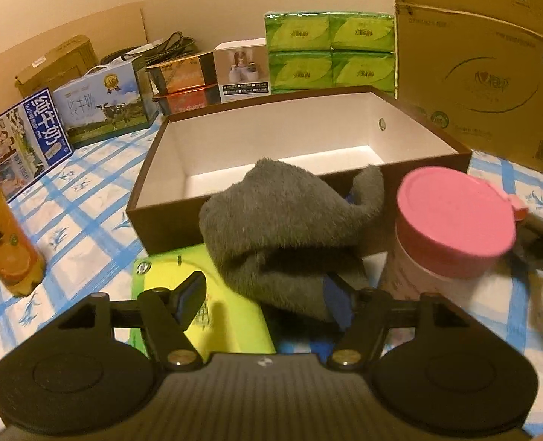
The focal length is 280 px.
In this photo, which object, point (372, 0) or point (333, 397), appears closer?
point (333, 397)

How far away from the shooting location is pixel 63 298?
0.931 ft

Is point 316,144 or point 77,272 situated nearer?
point 77,272

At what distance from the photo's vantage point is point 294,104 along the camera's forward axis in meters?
0.41

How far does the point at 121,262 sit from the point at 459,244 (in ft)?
1.18

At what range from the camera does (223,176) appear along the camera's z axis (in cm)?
45.3

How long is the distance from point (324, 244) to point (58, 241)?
0.44 metres

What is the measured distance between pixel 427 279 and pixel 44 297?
435 millimetres

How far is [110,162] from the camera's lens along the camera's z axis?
0.56 metres

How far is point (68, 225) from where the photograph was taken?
0.40 metres

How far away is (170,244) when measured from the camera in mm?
235

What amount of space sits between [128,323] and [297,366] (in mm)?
62

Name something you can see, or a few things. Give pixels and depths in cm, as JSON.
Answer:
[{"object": "brown box", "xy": [167, 226], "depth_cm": 22.4}, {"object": "green tissue pack", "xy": [234, 318], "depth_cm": 17.4}]

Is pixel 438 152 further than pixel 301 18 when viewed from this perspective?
No

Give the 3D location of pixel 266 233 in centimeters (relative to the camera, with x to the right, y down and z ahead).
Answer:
(-0.3, 0.8, 17.0)

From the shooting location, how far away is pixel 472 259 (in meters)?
0.13

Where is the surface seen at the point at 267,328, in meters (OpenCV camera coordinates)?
(-0.002, 0.071, 0.176)

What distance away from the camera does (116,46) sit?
124.0cm
